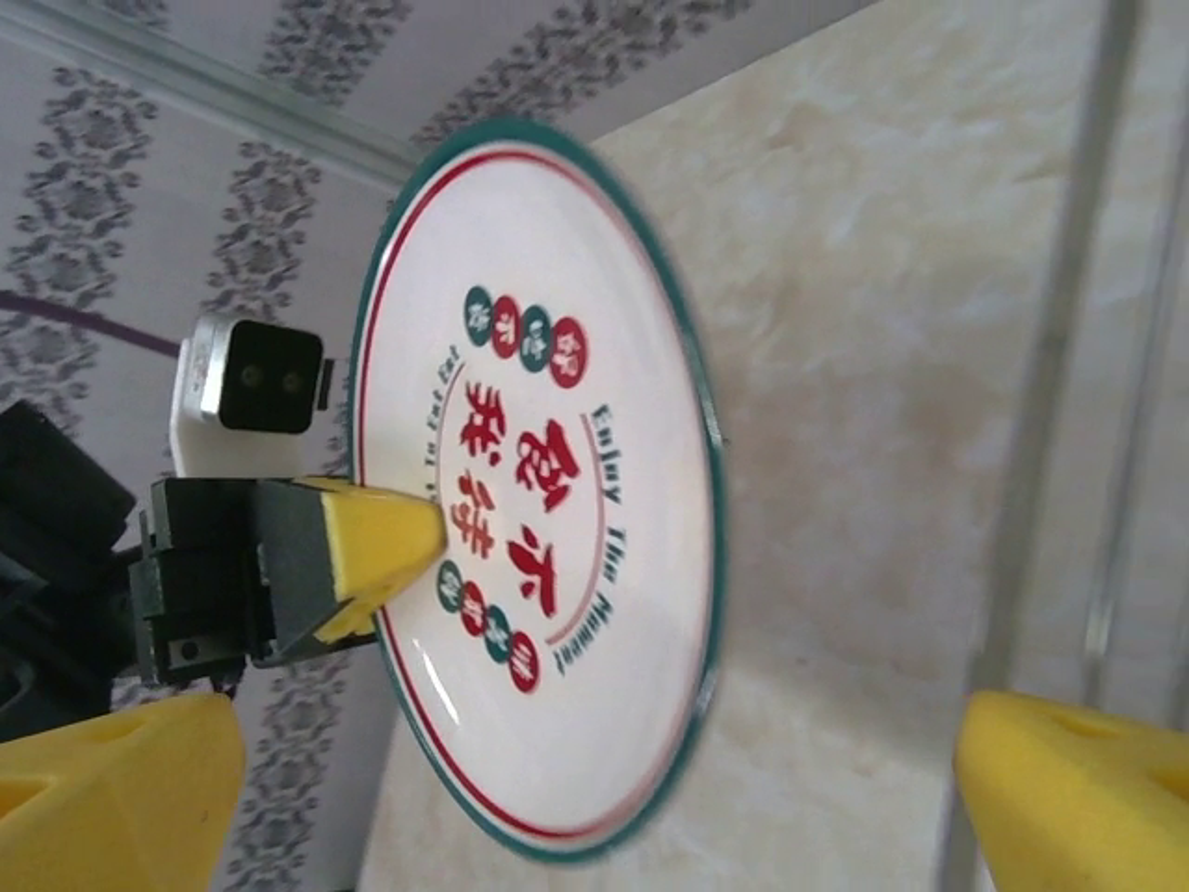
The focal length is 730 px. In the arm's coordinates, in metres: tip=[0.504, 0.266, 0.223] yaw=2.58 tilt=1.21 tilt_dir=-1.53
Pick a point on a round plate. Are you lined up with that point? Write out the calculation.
Round plate: pixel (530, 391)
Where the gripper would land if lowered vertically: right of the image
Offset right in the image ≈ -0.059 m
Offset up in the image ≈ 0.085 m
Image right, in the arm's axes = (cos(yaw), sin(yaw)) = (cos(2.58), sin(2.58)) = (-0.846, 0.533)
Image up, in the arm's axes = (-sin(yaw), cos(yaw)) = (-0.533, -0.846)
Move = offset right × image right + offset up × image up = -0.059 × (-0.846, 0.533) + 0.085 × (-0.533, -0.846) = (0.005, -0.103) m
Goal = tip + move = (0.504, 0.266) + (0.005, -0.103) = (0.509, 0.163) m
Length of the move = √(0.005² + (-0.103)²) = 0.103 m
Lined up (within 0.02 m)? 0.103 ≥ 0.02, so no
